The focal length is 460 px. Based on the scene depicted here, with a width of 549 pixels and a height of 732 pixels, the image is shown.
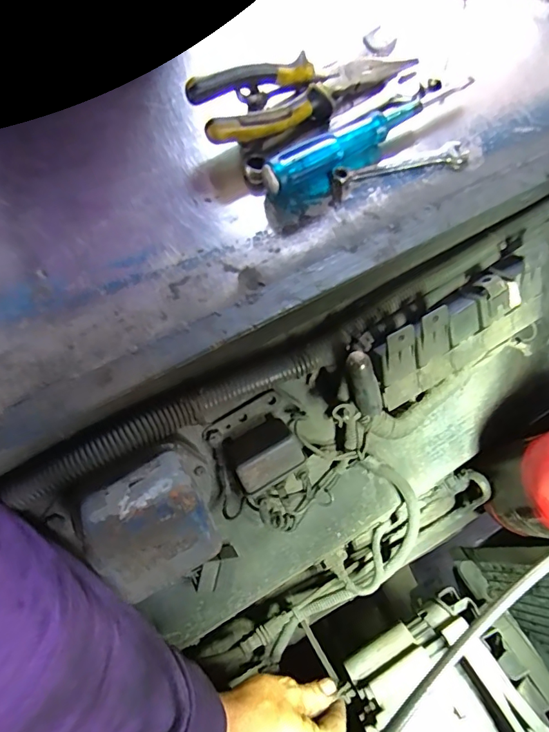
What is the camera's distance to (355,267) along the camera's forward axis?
0.309 m

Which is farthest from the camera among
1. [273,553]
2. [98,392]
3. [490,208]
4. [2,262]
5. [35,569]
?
[273,553]

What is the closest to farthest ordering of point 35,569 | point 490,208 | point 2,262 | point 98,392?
point 35,569, point 98,392, point 2,262, point 490,208

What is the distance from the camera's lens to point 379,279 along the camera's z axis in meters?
0.327

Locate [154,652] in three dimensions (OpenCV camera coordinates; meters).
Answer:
(-0.076, 0.181, 0.288)

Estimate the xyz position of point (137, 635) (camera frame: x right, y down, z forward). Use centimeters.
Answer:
(-8.5, 16.8, 28.5)

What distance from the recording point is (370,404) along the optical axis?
31.2 centimetres

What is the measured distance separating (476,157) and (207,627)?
17.38 inches

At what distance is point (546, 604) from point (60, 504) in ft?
1.738

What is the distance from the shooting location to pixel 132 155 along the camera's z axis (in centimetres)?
35.0

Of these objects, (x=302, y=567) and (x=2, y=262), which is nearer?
(x=2, y=262)

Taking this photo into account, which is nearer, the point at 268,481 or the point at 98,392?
the point at 98,392

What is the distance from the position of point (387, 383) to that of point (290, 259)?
4.35 inches

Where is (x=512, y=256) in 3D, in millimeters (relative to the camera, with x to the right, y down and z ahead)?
(194, -89, 372)

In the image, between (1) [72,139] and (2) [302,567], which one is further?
(2) [302,567]

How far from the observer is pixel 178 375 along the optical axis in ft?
0.927

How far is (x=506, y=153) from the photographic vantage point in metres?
0.364

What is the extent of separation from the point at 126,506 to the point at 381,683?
11.47 inches

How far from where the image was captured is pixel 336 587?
0.473 m

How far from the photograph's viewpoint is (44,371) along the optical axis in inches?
10.85

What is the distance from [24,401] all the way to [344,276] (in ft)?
0.700

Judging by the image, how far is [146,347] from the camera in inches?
11.12

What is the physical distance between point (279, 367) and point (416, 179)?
0.602ft
